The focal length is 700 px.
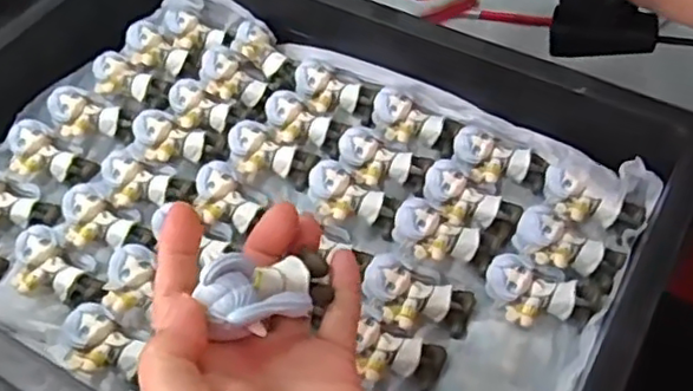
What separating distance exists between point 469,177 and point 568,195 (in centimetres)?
6.2

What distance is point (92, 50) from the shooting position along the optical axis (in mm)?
551

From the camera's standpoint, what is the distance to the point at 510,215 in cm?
42.5

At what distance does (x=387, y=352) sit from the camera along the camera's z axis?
1.231 feet

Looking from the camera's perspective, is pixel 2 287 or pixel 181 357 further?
pixel 2 287

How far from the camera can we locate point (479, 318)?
39.6 cm

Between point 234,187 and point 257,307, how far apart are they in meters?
0.190

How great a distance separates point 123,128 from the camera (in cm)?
51.3

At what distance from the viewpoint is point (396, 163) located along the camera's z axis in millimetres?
452

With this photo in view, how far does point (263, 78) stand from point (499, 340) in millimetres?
262

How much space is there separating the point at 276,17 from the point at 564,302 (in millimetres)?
299

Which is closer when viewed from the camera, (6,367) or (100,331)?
(6,367)

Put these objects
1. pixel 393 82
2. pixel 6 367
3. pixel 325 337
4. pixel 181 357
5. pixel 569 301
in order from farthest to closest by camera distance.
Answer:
pixel 393 82 > pixel 569 301 > pixel 6 367 > pixel 325 337 > pixel 181 357

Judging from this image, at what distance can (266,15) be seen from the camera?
53.2 centimetres

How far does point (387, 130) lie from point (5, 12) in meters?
0.374

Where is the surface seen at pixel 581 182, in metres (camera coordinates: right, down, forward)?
(0.142, -0.008, 0.412)

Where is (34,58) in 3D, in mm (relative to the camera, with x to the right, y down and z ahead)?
(-227, -101, 532)

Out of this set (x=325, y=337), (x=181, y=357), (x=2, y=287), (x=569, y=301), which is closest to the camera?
(x=181, y=357)

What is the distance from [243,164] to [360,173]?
7.6 cm

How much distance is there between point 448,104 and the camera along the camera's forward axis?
1.549 ft

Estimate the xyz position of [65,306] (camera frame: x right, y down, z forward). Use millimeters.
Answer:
(-164, 65, 428)

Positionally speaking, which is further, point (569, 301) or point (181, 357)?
point (569, 301)

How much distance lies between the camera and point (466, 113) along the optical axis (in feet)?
1.526
